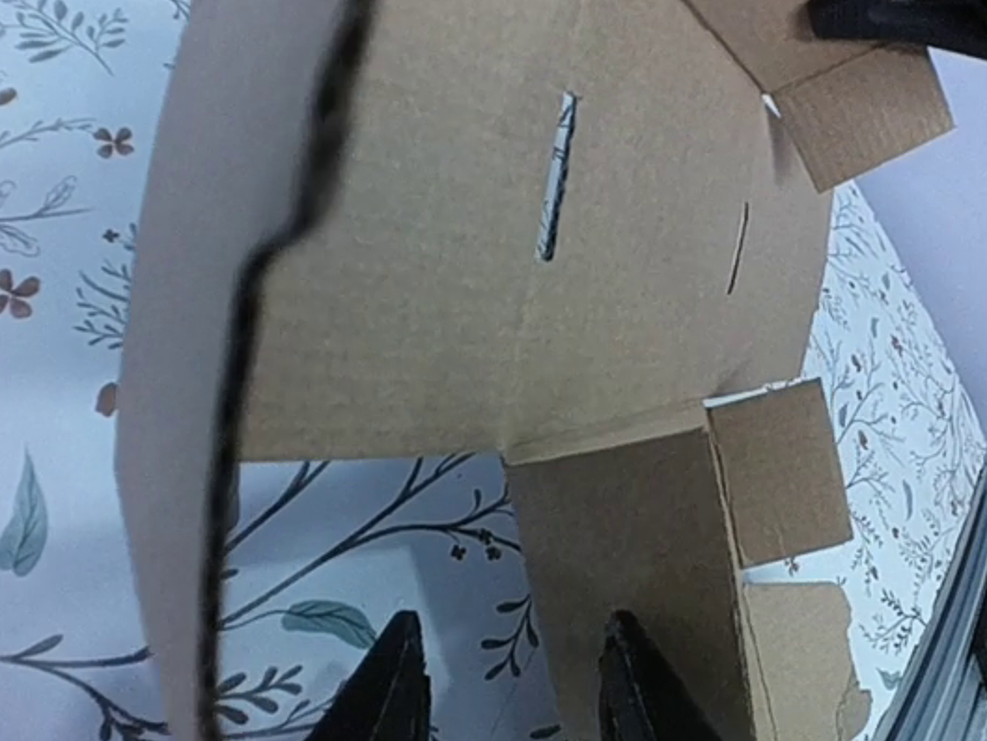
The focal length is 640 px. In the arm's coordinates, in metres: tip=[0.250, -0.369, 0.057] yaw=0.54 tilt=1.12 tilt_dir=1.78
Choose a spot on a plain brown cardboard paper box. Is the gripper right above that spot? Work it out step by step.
Plain brown cardboard paper box: at (417, 333)
Where the gripper would land: (377, 652)
Gap right in the image: about -0.027 m (measured in the arm's xy plane; from this camera angle, the point appears right of the landing spot)
Gap up in the image: about 0.042 m
Image right, in the arm's axes = (cos(yaw), sin(yaw)) = (cos(0.54), sin(0.54)) = (0.858, 0.514)
Image up, in the arm's axes = (-sin(yaw), cos(yaw)) = (-0.514, 0.858)
Move = gap right * image right + gap up * image up = -0.027 * (0.858, 0.514) + 0.042 * (-0.514, 0.858) = (-0.045, 0.022) m
New position = tip + move = (0.250, -0.369) + (-0.045, 0.022) = (0.205, -0.347) m
Distance to move = sqrt((-0.045)^2 + 0.022^2) = 0.050 m
Lined up (within 0.02 m)? 0.050 >= 0.02, so no
